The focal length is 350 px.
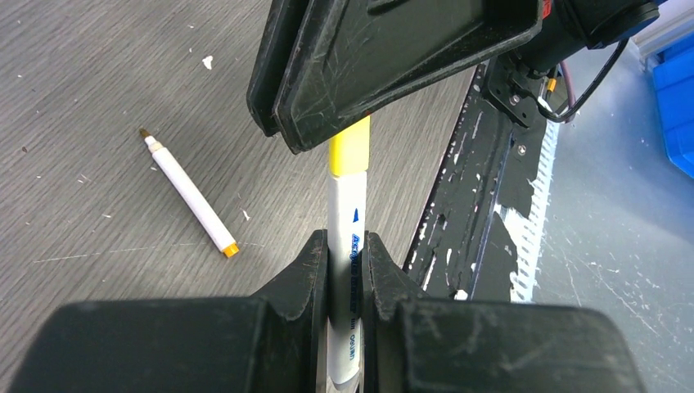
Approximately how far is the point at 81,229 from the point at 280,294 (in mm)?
152

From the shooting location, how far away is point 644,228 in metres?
0.44

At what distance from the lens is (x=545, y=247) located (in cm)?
33.9

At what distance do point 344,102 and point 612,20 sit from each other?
0.36 meters

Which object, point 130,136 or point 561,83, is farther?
point 561,83

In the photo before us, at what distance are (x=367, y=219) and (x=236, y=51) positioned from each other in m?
0.15

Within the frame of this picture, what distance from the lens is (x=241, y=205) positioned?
0.711 feet

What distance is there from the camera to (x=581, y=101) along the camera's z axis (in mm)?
363

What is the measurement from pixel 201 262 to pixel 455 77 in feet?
0.95

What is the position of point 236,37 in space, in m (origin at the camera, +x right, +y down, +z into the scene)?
(-0.078, -0.114, 0.248)

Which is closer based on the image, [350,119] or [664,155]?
[350,119]

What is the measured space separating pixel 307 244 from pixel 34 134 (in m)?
0.16

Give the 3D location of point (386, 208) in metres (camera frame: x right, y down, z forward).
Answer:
(0.030, 0.007, 0.267)

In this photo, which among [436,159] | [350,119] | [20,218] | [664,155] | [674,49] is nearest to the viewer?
[350,119]

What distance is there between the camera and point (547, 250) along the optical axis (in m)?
0.34

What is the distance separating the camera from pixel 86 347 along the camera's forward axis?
0.103ft

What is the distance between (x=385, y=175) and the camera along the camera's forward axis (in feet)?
0.90

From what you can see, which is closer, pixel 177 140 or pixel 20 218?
pixel 20 218

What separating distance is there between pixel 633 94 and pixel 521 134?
327 mm

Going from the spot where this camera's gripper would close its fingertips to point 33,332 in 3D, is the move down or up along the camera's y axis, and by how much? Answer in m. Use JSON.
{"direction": "down", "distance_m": 0.042}

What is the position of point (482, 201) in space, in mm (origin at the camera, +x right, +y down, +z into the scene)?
(122, 2, 318)

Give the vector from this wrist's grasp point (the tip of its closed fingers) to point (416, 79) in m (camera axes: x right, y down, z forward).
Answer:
(0.021, -0.050, -0.055)

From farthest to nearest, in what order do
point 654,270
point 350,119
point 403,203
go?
point 654,270 → point 403,203 → point 350,119

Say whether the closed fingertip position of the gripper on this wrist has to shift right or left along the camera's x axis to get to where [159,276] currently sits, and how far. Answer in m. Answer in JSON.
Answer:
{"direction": "left", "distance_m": 0.097}

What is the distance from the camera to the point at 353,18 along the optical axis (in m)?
0.08

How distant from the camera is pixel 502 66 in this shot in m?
0.38

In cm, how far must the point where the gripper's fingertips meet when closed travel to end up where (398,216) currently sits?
12.7
